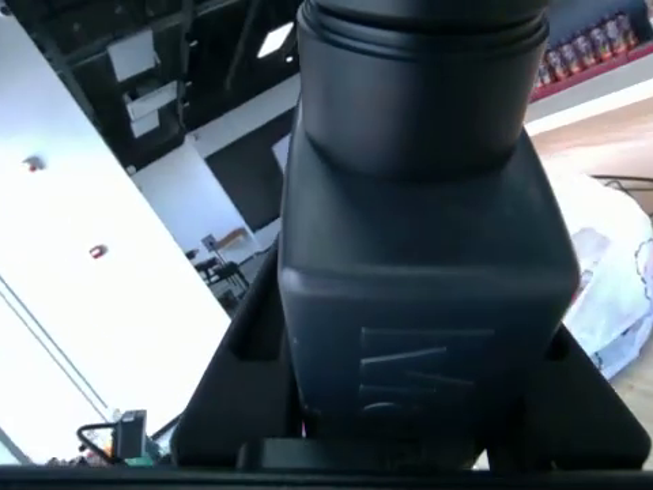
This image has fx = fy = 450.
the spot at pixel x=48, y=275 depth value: 3.0 metres
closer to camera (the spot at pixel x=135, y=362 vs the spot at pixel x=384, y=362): the spot at pixel x=384, y=362
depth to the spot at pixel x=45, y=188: 3.0 metres
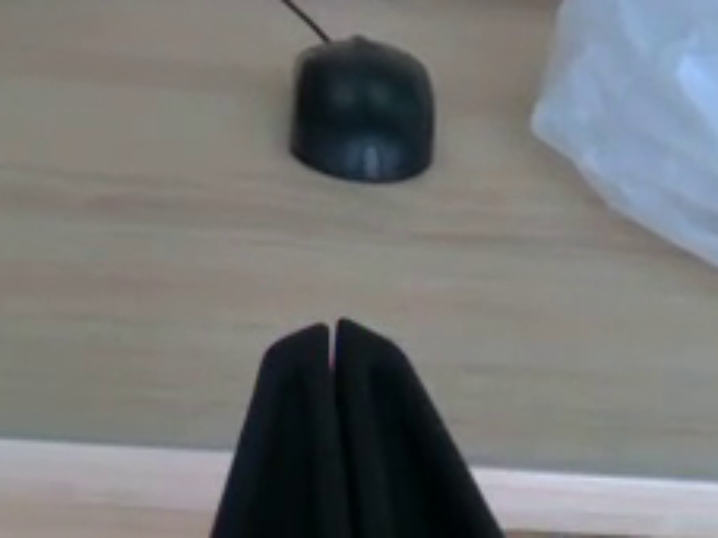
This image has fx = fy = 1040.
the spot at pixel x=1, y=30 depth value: 0.5 metres
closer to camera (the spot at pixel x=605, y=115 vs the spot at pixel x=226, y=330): the spot at pixel x=226, y=330
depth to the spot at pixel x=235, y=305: 0.3 metres
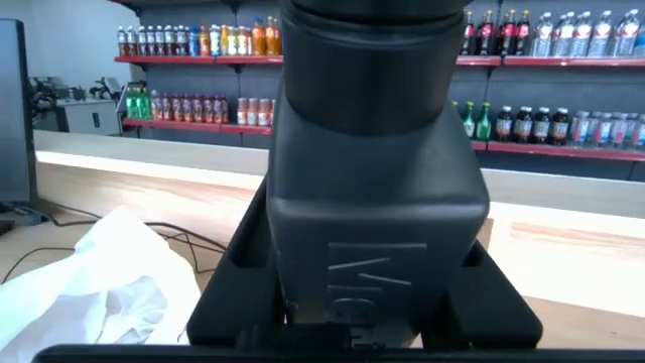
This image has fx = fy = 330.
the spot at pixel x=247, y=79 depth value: 2.0 metres
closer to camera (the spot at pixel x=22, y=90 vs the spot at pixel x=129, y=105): the spot at pixel x=22, y=90
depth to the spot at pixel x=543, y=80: 1.6 metres
